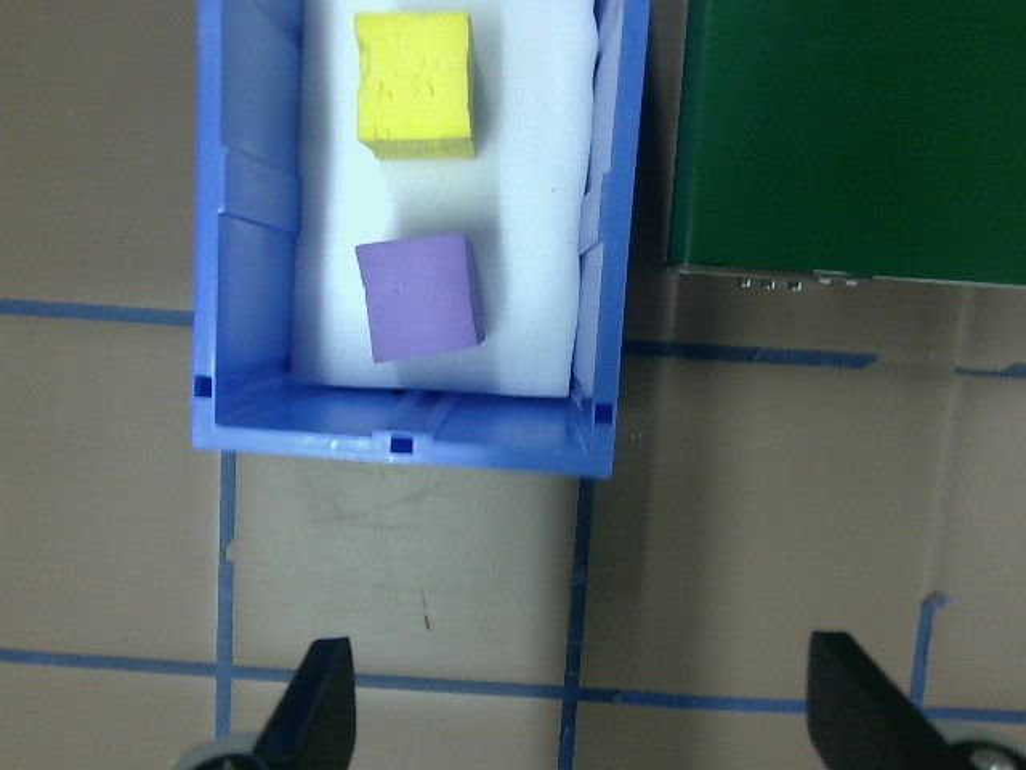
* **the purple block at (419, 279) physical width:** 5.1 cm
* **point-to-point distance the purple block at (419, 279)–the blue bin at (247, 405):** 9.9 cm
